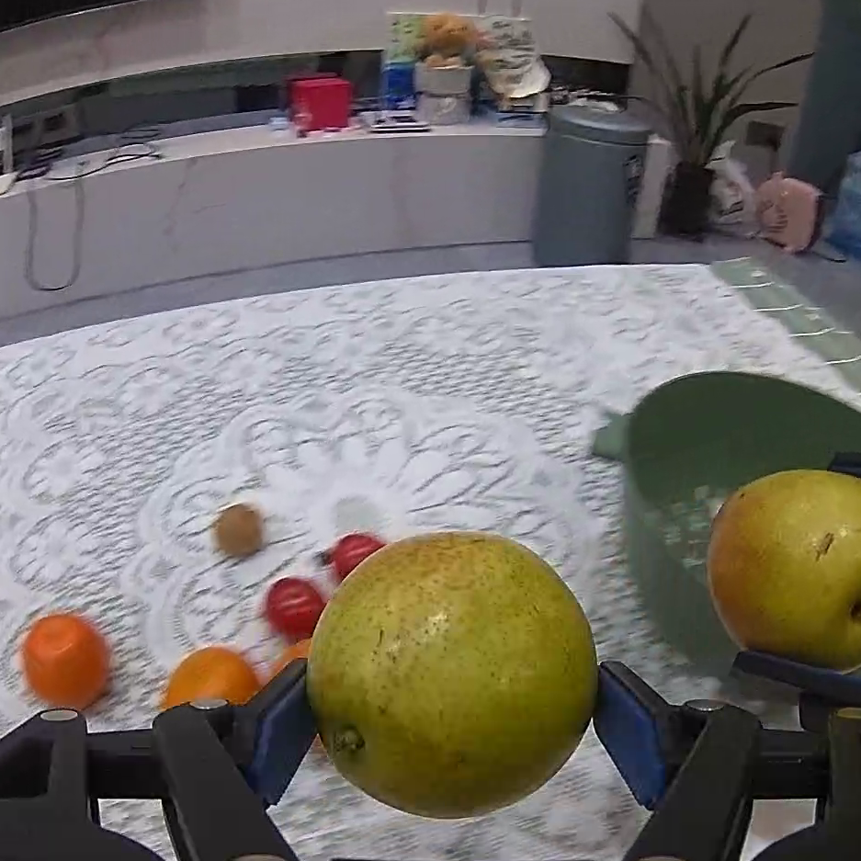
Q: Placing a thin print of this photo face up on a lightbox and looking down, which side would the dark green round plastic colander appear on: right or left?
A: right
Q: Which of the image's two halves, left or right, should you print if you want the dark green round plastic colander in the print?
A: right
